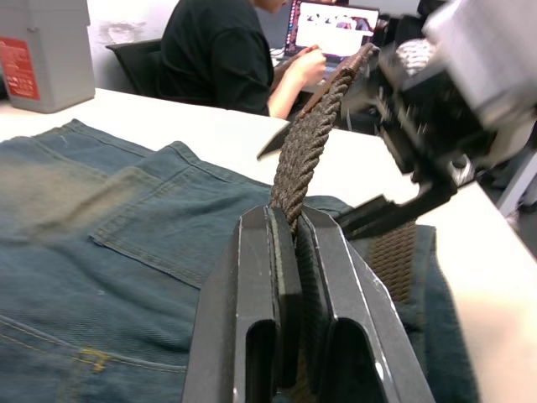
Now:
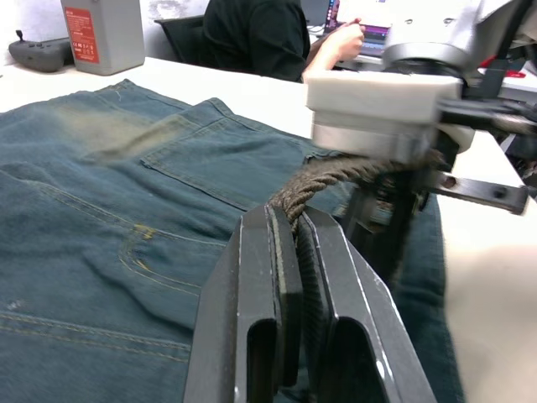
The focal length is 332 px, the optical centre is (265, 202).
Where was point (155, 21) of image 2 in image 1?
[107, 46]
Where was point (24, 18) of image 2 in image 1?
out of view
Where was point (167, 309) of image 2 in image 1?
out of view
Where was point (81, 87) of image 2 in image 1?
[18, 132]
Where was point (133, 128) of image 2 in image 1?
[81, 187]
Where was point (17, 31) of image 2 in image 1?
out of view
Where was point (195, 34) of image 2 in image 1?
[151, 59]
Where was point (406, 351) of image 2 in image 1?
on the gripper
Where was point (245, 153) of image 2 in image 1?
[217, 215]
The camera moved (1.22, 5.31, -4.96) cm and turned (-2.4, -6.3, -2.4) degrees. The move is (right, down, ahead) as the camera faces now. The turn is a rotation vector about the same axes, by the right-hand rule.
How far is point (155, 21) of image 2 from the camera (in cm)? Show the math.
In image 1: (107, 46)
Lens distortion: small
Without the rotation = (107, 46) rotated by (2.4, 6.3, 2.4) degrees = (154, 30)
Disparity in y = 30 - 21 = 9 px, too small to triangulate
Estimated depth ≈ 83.0 cm
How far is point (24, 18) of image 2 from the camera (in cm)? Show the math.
In image 1: out of view, so can't triangulate
Estimated depth ≈ 55.6 cm
